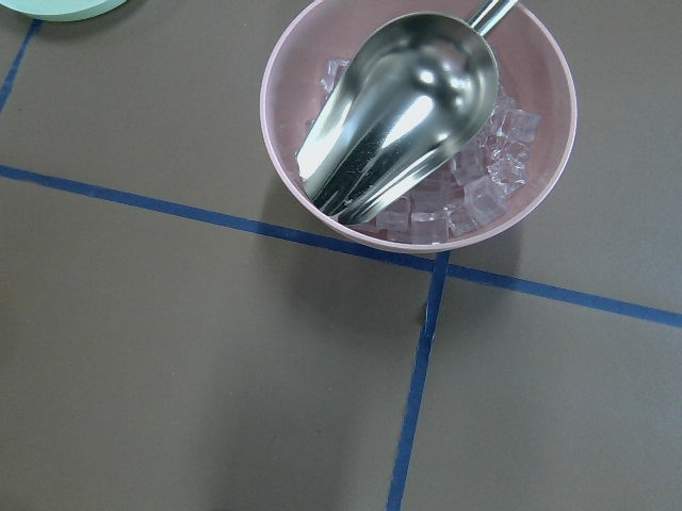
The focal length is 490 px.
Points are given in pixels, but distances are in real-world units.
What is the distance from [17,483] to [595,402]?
0.42 meters

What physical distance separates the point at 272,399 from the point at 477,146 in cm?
23.8

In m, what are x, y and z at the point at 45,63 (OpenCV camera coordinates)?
(-0.264, -0.169, 0.436)

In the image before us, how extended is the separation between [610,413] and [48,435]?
0.41 metres

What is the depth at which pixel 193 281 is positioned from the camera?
15.16 inches

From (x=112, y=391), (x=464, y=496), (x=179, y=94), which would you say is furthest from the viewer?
(x=179, y=94)

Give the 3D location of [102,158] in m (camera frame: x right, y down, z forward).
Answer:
(-0.200, -0.080, 0.412)

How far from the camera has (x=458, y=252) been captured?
1.261 ft

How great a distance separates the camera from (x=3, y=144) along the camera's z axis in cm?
41.8

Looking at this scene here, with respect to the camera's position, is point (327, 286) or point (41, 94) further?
point (41, 94)

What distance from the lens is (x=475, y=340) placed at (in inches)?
14.50

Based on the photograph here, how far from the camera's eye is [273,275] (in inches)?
15.14

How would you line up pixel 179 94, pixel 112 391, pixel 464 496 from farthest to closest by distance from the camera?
1. pixel 179 94
2. pixel 112 391
3. pixel 464 496

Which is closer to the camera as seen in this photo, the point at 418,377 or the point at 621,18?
the point at 418,377

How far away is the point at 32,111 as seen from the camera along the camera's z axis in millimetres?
425

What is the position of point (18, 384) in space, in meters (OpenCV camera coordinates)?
(-0.244, 0.099, 0.370)

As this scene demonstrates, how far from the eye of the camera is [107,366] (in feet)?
1.22

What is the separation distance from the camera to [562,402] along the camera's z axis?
1.169ft

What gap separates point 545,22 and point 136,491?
1.641 feet

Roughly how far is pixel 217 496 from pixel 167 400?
0.08 metres

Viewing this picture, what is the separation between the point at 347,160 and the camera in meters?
0.33

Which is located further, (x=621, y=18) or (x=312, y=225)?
(x=621, y=18)

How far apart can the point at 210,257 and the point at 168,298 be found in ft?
0.15
